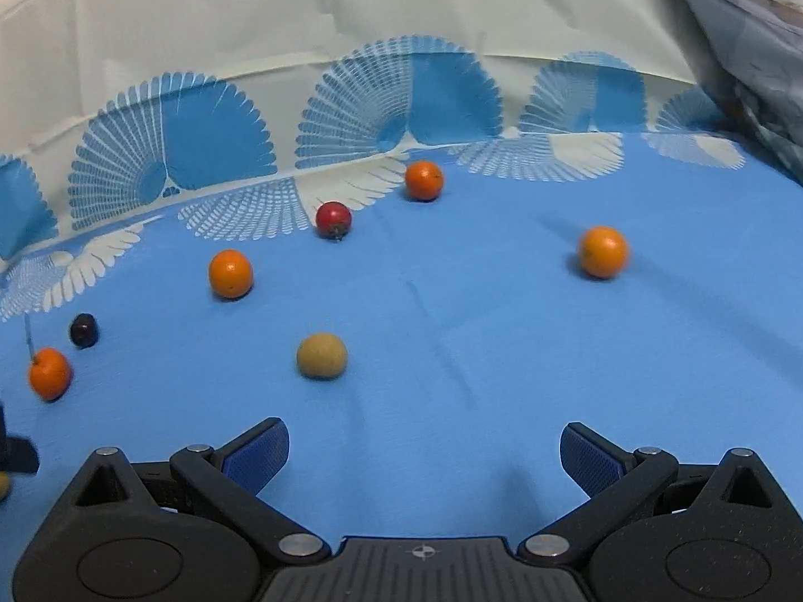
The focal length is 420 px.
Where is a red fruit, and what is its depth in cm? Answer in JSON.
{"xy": [334, 217], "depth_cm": 33.4}
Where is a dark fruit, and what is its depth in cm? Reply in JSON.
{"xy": [85, 330], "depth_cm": 25.2}
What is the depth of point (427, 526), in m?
0.166
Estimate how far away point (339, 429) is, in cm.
20.7
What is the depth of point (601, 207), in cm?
37.2
